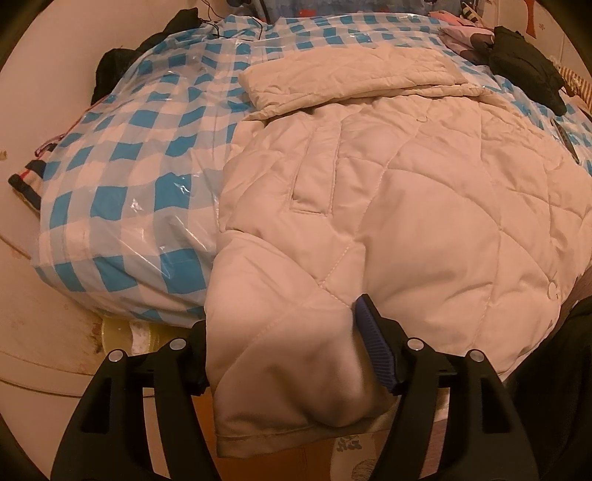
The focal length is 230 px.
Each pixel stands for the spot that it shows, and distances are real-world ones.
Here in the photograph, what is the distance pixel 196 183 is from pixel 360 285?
0.803 feet

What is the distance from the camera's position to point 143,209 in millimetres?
251

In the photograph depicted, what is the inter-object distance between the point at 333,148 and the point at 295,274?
0.361 ft

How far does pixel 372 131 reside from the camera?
0.170 meters

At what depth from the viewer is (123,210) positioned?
0.243m

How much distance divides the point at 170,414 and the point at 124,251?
26.6cm

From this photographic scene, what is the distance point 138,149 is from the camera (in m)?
0.295

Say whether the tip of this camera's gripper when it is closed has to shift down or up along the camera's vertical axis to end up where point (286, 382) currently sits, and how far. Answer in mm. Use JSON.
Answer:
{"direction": "down", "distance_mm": 25}

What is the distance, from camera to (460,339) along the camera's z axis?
83 mm

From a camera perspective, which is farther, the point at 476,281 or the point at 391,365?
the point at 476,281

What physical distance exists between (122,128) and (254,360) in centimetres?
46.6

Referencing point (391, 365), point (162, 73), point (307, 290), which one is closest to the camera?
point (391, 365)

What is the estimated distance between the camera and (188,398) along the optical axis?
5.2 cm

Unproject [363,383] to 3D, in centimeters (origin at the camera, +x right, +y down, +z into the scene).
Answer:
(3.1, 6.4, 8.6)

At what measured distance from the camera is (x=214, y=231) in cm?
25.6

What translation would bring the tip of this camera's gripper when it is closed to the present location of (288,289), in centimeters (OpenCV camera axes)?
(-0.3, -1.1, -1.8)

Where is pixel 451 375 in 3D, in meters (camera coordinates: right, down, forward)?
(0.057, 0.049, 0.058)

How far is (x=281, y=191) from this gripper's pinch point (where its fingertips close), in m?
0.076

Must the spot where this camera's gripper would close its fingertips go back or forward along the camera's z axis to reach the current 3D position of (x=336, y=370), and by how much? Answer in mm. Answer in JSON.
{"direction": "back", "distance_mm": 40}

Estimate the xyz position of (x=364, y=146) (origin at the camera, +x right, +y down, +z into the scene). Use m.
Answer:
(0.053, -0.073, 0.160)

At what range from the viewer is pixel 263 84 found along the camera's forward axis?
1.051ft

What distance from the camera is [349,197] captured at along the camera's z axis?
14.4 cm

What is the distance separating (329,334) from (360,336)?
0.053 ft

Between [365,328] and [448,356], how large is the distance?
0.041 meters

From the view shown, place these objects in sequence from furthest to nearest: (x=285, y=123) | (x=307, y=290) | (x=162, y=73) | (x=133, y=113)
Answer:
(x=162, y=73) → (x=133, y=113) → (x=285, y=123) → (x=307, y=290)

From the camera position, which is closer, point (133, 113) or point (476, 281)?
point (476, 281)

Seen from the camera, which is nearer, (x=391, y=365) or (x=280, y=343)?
(x=391, y=365)
